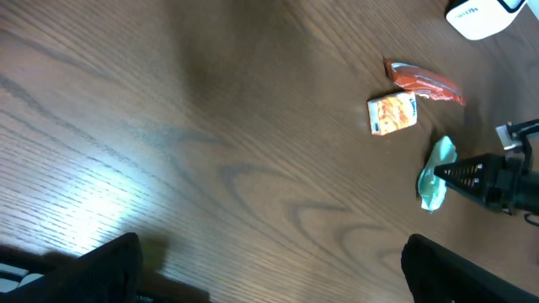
Is the crinkled red packet at a distance of less than 85 centimeters from the tips of the gripper fingers?
Yes.
